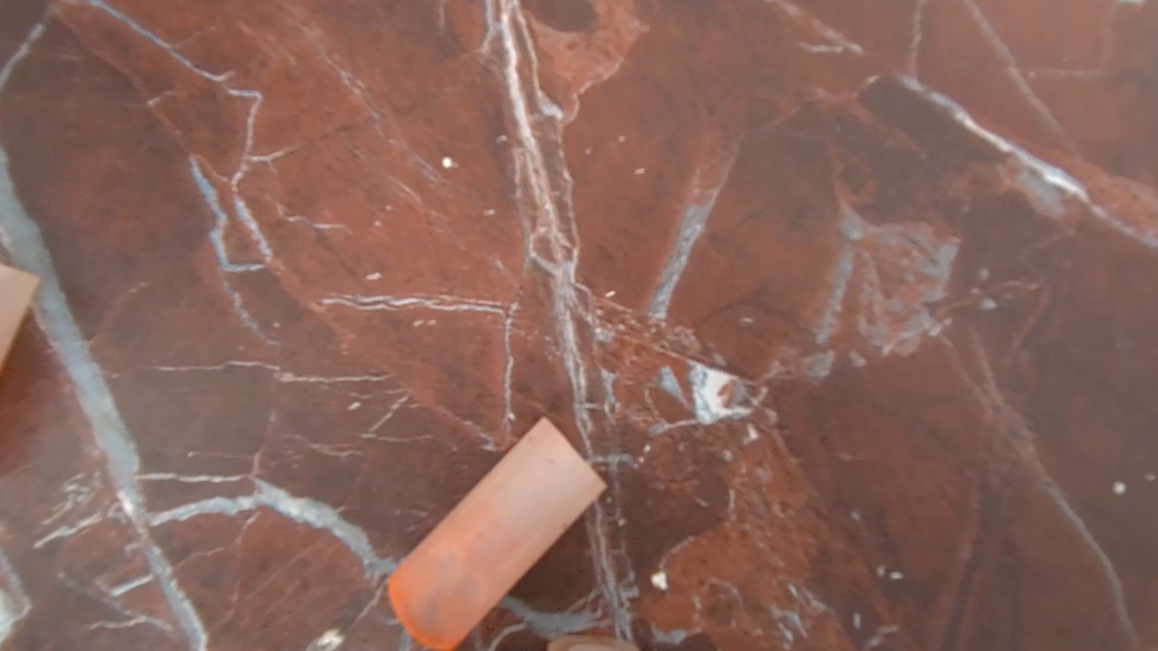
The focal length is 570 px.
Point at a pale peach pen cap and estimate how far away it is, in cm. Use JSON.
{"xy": [541, 485], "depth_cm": 9.1}
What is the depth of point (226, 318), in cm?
10.6
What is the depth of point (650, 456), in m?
0.104
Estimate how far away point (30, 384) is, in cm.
10.3
